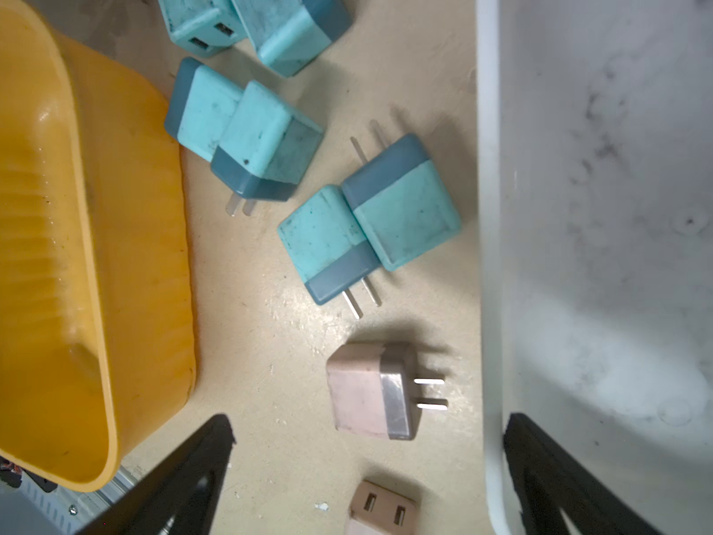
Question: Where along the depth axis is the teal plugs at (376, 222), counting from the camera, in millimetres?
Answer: about 139 millimetres

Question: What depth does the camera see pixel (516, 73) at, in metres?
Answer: about 0.13 metres

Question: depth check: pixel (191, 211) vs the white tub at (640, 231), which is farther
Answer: pixel (191, 211)

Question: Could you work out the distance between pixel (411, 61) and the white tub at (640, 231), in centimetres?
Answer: about 13 centimetres

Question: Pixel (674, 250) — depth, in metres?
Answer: about 0.12 metres

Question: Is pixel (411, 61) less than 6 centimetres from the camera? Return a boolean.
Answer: false

